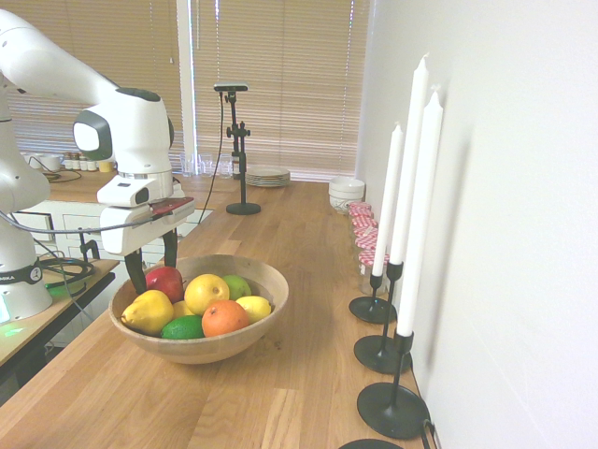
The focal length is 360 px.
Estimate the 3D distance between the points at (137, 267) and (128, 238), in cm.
6.6
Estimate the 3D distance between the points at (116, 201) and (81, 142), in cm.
14.5
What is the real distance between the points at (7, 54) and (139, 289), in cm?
49.0
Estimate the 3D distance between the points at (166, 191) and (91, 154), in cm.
13.9
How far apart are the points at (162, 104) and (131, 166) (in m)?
0.11
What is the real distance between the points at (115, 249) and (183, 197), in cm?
18.8
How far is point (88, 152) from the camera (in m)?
0.61
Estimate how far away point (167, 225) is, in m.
0.69
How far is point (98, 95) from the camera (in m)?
0.74
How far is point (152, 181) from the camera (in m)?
0.60
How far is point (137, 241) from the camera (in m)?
0.61
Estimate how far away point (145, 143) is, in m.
0.58
